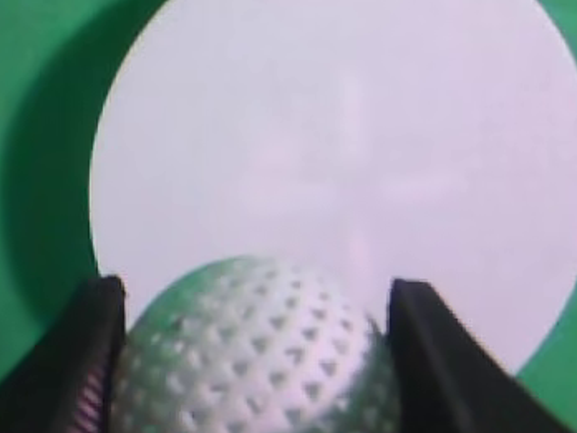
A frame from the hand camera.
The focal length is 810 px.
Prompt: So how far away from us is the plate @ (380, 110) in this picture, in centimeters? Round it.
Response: Around 19cm.

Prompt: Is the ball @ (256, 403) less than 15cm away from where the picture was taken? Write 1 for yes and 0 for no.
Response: 1

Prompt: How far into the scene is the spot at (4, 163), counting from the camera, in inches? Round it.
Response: Maybe 7in.

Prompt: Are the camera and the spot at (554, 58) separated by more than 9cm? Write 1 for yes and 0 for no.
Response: 1

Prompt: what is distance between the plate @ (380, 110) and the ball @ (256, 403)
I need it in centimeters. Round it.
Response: ~11cm

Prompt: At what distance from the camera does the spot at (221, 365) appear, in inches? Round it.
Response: The camera is 4in from the spot at (221, 365).

